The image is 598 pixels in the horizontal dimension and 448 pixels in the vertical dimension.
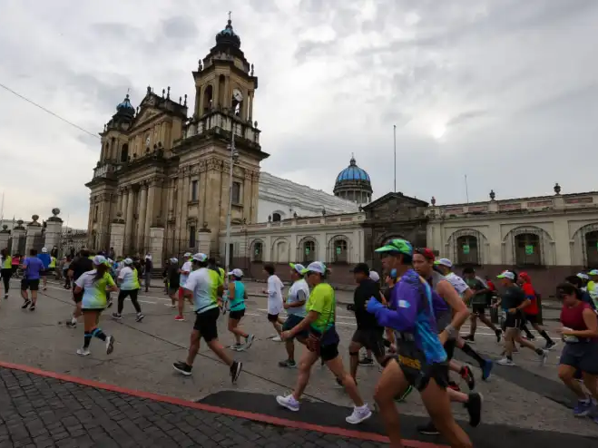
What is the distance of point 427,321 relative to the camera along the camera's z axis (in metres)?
3.01

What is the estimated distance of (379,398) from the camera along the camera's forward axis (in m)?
3.10

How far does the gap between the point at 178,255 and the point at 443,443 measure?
31527 mm

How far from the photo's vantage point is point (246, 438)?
12.1 feet

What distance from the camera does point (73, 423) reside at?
3.88 meters

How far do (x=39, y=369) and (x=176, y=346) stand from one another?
93.4 inches

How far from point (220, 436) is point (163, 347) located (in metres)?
3.97

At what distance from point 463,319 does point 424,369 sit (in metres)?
1.12

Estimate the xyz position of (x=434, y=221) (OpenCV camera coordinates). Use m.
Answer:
(8.33, -0.14, 21.12)

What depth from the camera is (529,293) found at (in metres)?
7.98

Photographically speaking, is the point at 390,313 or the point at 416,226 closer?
the point at 390,313

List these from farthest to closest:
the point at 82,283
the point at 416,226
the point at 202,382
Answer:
the point at 416,226 > the point at 82,283 > the point at 202,382

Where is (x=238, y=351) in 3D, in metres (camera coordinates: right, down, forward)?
(-1.27, 2.67, 7.14)

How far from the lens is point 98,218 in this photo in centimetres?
4703

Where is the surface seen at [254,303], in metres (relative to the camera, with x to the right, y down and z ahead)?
(-2.06, 3.67, 15.78)

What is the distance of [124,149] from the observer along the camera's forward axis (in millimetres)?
49358

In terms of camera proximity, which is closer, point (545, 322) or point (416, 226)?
point (545, 322)

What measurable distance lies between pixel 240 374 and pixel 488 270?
58.2 feet

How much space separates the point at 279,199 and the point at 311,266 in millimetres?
39238

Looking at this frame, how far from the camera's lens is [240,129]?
34.2m

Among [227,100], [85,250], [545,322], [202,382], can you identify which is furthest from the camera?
[227,100]

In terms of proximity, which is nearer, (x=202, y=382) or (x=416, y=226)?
(x=202, y=382)

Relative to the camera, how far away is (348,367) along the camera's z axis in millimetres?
6370
